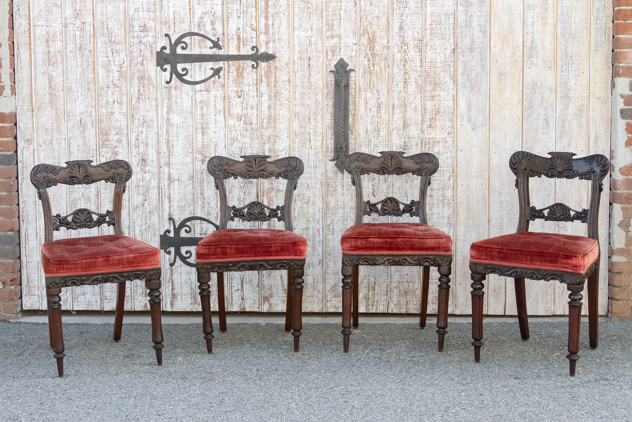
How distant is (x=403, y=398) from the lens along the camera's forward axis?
2043 millimetres

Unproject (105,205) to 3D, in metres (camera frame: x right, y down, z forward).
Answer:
(-1.09, -0.03, 3.08)

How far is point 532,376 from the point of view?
88.3 inches

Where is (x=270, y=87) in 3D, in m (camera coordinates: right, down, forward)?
(-0.23, -0.63, 3.05)

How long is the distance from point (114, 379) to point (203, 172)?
119cm

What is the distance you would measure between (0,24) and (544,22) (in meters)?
2.73

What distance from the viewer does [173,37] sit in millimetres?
3033

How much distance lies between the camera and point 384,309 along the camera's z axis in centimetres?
311

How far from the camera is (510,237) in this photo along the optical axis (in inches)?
96.7

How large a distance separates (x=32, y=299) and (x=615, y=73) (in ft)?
10.4

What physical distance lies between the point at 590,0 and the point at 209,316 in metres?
2.36

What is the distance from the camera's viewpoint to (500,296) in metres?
3.06

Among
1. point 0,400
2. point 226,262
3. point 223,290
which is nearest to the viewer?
point 0,400

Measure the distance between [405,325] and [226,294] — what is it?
94 centimetres

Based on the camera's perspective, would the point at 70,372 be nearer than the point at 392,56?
Yes

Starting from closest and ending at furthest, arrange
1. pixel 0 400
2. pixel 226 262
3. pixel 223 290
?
pixel 0 400 < pixel 226 262 < pixel 223 290

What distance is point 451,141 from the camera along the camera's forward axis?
3.01 m

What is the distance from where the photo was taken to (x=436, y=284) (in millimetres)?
3094

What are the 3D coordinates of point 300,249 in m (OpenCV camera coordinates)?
(-0.06, 0.16, 2.49)

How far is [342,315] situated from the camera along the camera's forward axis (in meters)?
2.95

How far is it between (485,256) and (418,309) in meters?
0.83

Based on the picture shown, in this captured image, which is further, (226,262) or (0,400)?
(226,262)
